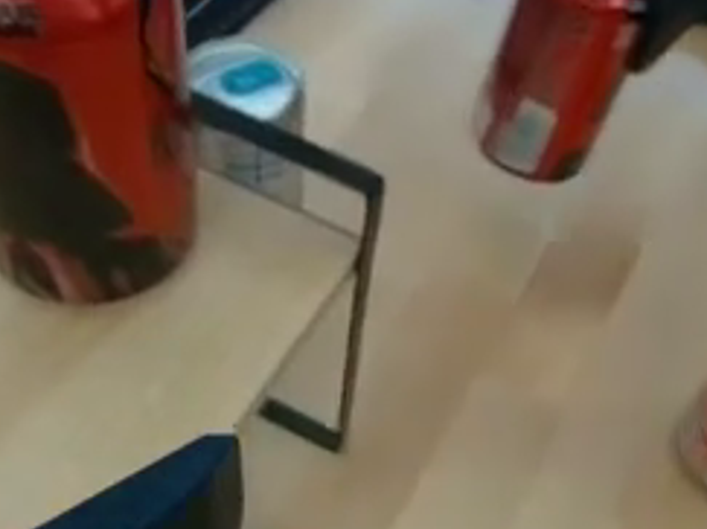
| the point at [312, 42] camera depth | 24.7 inches |
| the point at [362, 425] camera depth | 17.8 inches |
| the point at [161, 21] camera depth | 9.3 inches |
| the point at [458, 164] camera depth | 22.3 inches |
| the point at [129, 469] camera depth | 10.6 inches |
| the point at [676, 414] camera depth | 18.4 inches |
